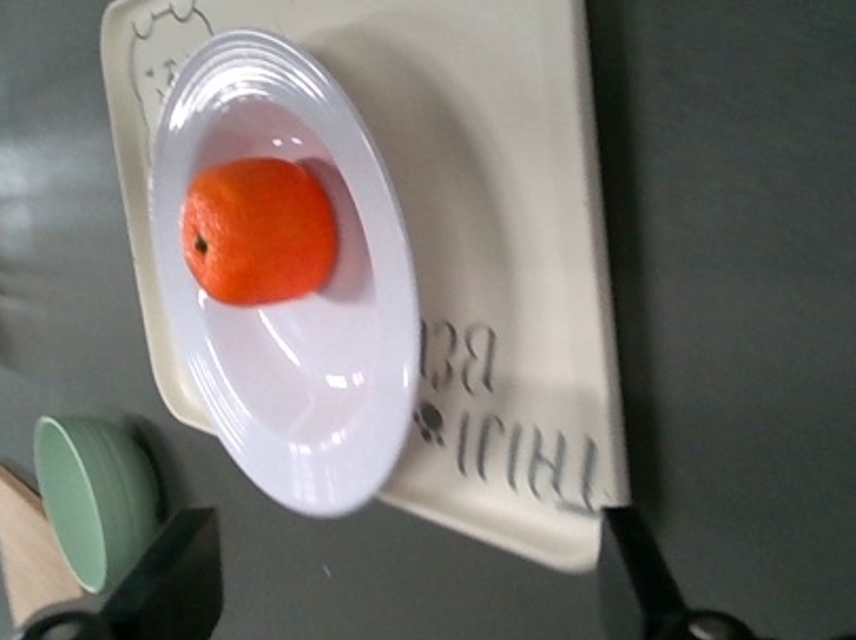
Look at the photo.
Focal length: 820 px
From where the camera sits, is the wooden cutting board at x=39, y=575 closer or farther than the orange at x=258, y=224?
A) farther
B) closer
Answer: A
Which side of the image would the wooden cutting board at x=39, y=575 move toward on its way to the plate at x=305, y=383, the left or the right?
A) left
B) right
Answer: B
Which is true of the wooden cutting board at x=39, y=575 compared with the plate at x=305, y=383: it is farther from the camera, or it is closer to the camera?
A) closer
B) farther
Answer: B
left or right: which way does the wooden cutting board at x=39, y=575 go to reach the orange at x=258, y=224?
A) left
B) right
Answer: B
